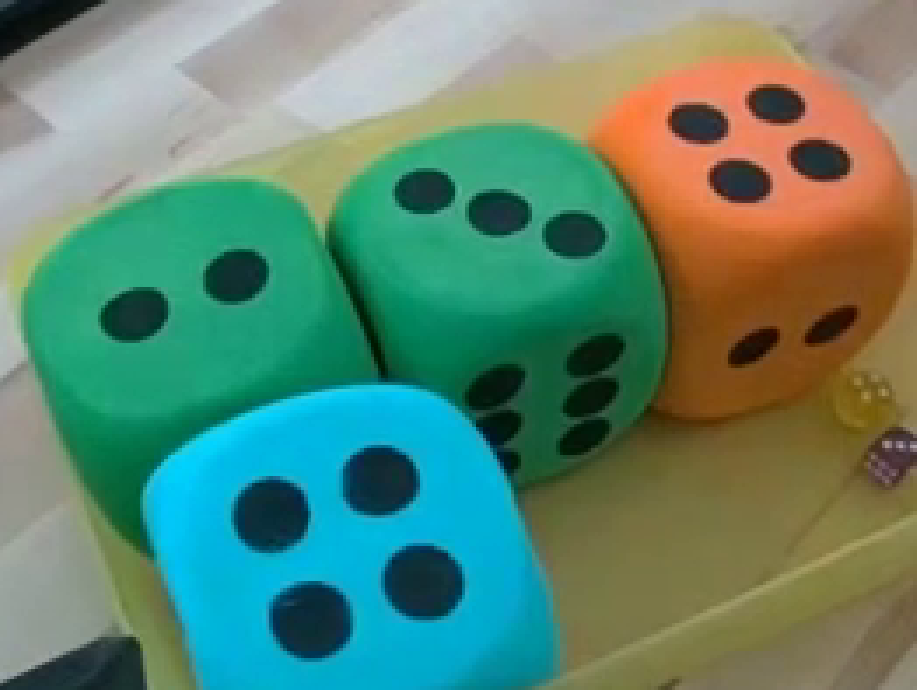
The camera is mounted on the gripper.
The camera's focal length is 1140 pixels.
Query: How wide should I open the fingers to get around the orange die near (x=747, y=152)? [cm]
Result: approx. 7.2 cm
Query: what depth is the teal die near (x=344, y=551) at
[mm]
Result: approx. 243 mm
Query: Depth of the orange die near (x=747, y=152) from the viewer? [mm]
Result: approx. 316 mm
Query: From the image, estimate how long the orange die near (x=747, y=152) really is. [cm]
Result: approx. 10.2 cm
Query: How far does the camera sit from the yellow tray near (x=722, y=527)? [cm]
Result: approx. 34.7 cm
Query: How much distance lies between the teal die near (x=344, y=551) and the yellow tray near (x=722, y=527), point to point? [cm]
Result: approx. 14.8 cm
